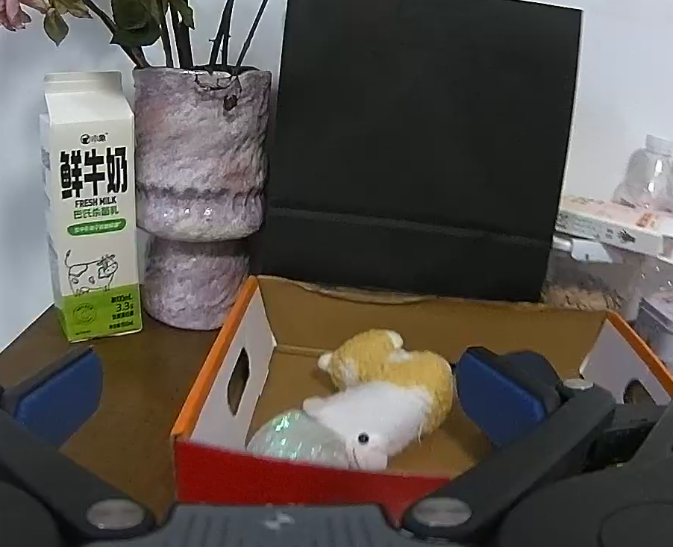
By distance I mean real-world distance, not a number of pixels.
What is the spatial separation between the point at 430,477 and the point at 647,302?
0.391 metres

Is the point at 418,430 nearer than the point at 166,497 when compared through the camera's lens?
No

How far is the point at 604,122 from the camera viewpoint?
0.544 m

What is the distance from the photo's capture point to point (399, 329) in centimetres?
47.9

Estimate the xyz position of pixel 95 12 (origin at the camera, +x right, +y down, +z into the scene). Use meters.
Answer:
(-0.194, -0.211, 0.387)

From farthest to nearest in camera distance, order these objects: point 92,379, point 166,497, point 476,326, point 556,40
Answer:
point 476,326
point 556,40
point 166,497
point 92,379

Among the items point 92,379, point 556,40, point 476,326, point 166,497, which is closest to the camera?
point 92,379

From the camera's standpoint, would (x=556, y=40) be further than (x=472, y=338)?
No

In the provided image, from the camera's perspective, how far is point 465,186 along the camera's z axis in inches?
18.03

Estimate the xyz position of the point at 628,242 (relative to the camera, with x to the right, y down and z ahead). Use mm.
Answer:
(264, -21, 453)

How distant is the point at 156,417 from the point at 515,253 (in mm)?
324

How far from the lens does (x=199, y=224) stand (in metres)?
0.460

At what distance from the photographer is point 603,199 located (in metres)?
0.577

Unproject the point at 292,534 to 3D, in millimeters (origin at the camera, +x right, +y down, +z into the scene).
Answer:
(-4, 30, 59)

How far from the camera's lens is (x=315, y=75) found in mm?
436

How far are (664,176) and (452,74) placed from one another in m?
0.301

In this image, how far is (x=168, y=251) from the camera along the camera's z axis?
0.489 m

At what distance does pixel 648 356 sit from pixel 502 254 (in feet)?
0.515

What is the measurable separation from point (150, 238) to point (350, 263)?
190 millimetres

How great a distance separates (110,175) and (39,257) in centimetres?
26.7

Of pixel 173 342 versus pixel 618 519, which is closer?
pixel 618 519

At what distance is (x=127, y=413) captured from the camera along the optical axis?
38.4 cm

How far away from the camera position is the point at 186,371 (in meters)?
0.449
